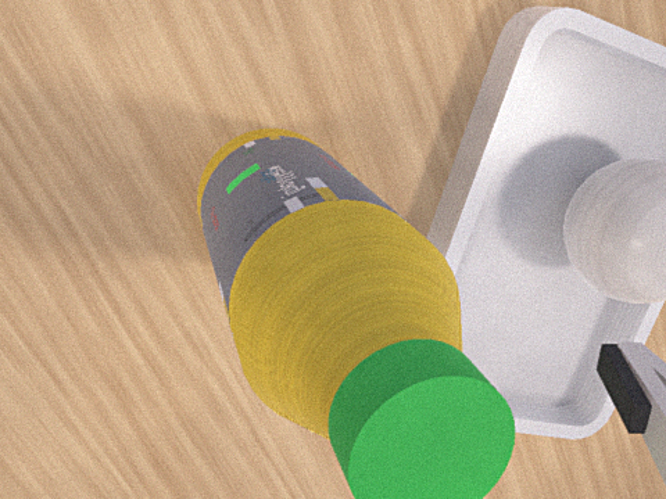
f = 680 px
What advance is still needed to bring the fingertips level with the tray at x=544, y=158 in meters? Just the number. 0.175
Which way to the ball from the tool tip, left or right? right
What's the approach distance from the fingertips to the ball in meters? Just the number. 0.128
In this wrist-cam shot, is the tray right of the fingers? yes
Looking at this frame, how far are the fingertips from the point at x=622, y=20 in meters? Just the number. 0.225
